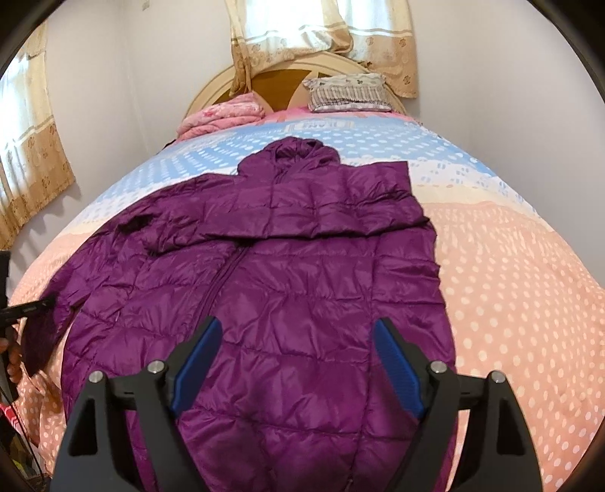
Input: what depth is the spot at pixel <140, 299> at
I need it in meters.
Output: 0.223 meters.
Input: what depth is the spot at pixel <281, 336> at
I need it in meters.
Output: 0.174 meters.
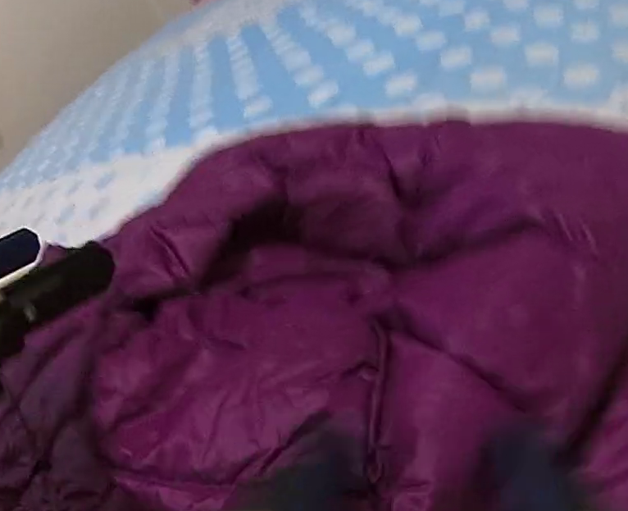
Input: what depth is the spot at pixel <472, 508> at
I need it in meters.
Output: 0.114 meters.
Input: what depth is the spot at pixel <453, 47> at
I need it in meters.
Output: 0.410 meters.
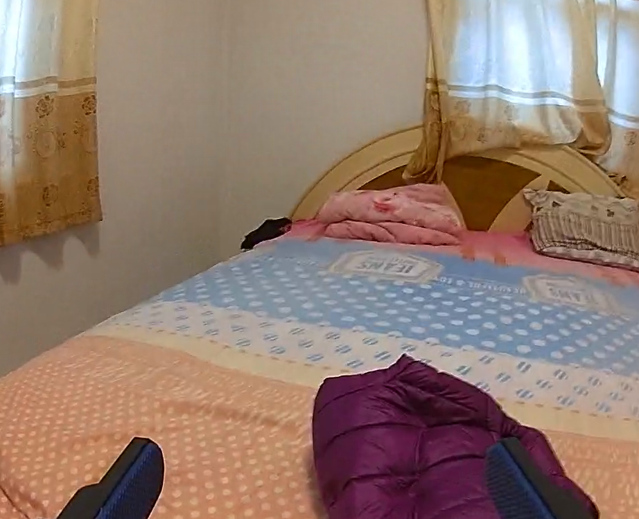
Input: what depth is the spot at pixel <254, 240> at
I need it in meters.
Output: 2.166 meters.
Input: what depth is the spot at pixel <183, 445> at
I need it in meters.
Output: 0.489 meters.
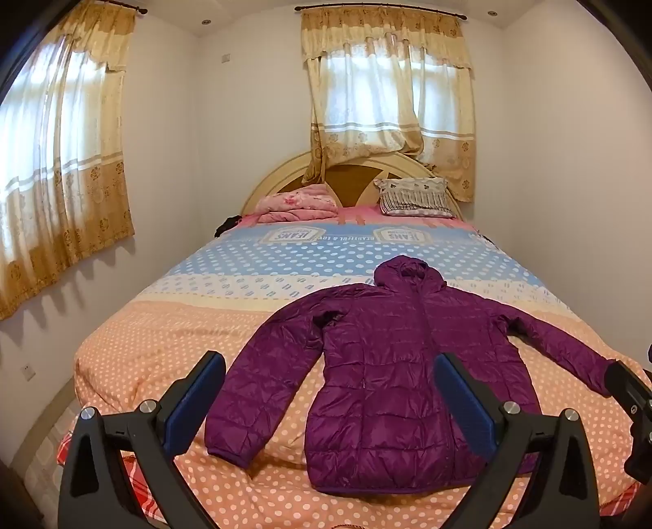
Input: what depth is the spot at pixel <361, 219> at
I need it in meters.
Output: 1.641 meters.
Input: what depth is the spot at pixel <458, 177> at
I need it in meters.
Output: 1.832 meters.
